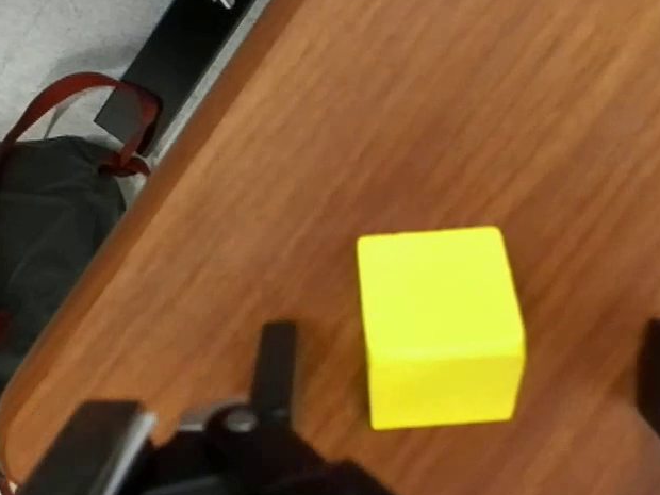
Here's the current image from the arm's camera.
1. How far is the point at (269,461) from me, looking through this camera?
107 millimeters
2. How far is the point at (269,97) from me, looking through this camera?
161 millimeters
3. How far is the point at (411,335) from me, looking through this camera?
145 millimeters
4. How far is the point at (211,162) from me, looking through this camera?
163 millimeters
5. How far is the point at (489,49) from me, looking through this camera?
159 millimeters
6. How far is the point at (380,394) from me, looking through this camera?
151 millimeters
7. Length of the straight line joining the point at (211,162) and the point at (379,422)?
64 millimeters
